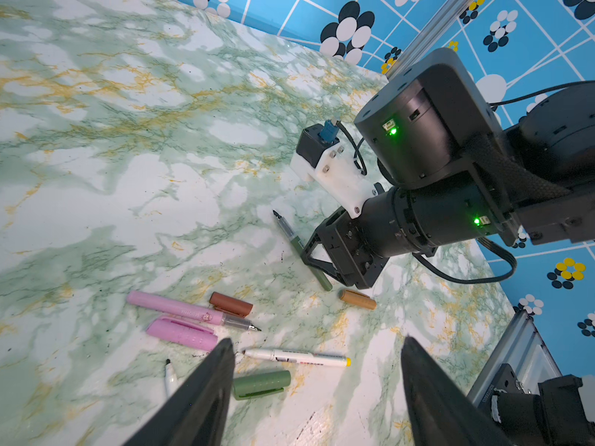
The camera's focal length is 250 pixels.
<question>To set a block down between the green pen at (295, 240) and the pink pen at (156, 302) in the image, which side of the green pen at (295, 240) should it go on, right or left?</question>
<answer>left</answer>
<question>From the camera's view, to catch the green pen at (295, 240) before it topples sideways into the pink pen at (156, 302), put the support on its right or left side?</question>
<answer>left</answer>
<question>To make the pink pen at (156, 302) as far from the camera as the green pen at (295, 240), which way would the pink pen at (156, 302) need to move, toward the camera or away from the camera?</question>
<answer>away from the camera</answer>
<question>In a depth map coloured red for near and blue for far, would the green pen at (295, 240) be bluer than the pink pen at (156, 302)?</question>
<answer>yes</answer>
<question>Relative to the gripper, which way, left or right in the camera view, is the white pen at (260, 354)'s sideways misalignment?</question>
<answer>left</answer>
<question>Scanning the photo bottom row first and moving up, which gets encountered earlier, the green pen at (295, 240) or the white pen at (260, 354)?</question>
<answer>the white pen</answer>
